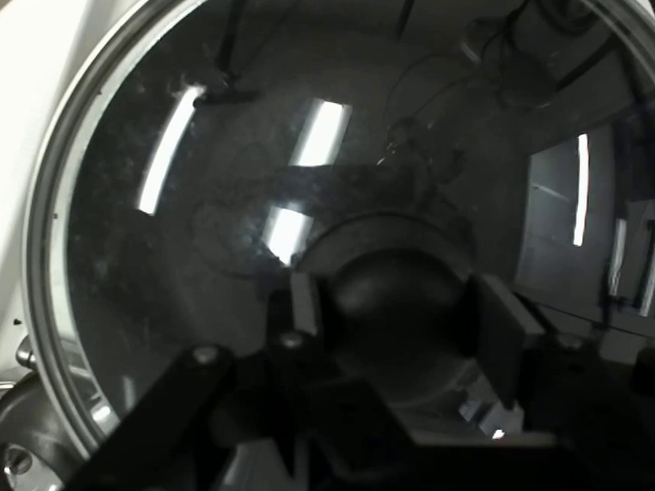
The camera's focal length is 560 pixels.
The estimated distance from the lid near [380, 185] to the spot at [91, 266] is 115 millimetres.
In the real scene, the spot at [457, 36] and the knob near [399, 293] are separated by 106 millimetres, point to point.
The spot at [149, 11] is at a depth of 197 millimetres.
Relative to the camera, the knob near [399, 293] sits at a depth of 162 millimetres.
